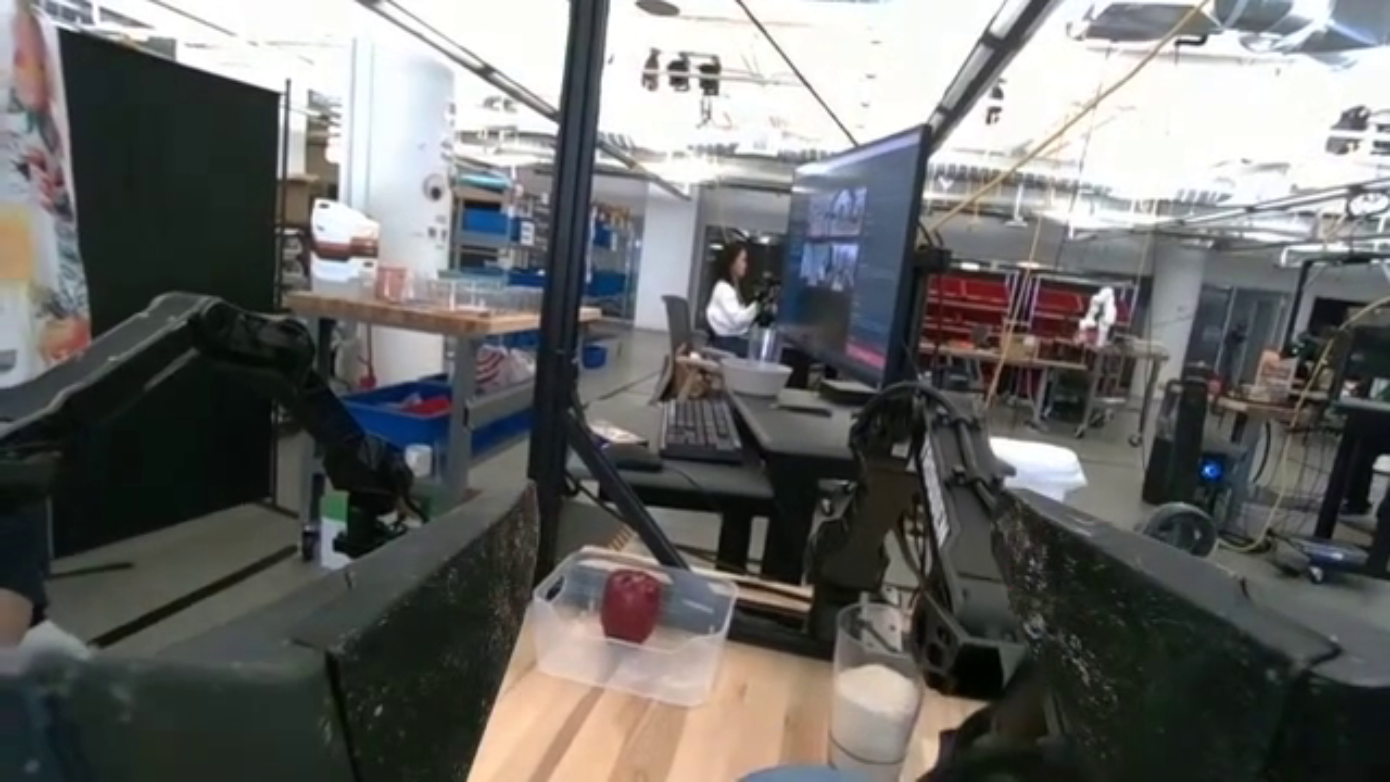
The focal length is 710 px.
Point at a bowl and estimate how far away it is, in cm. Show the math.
Location: (754, 379)
Edges: (722, 374), (785, 382)
Size in pixels = sqrt((785 - 722)**2 + (382 - 374)**2) = 64 px
Actual size ~ 15.9 cm
Distance from the camera = focal length * actual size / size in pixels = 710 * 15.9 / 64 = 176.4 cm
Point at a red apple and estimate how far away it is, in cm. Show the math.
Location: (630, 611)
Edges: (602, 601), (658, 610)
Size in pixels = sqrt((658 - 602)**2 + (610 - 601)**2) = 57 px
Actual size ~ 6.1 cm
Distance from the camera = focal length * actual size / size in pixels = 710 * 6.1 / 57 = 76.0 cm
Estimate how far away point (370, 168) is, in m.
4.138
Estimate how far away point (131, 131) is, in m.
2.411
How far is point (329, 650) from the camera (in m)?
0.063
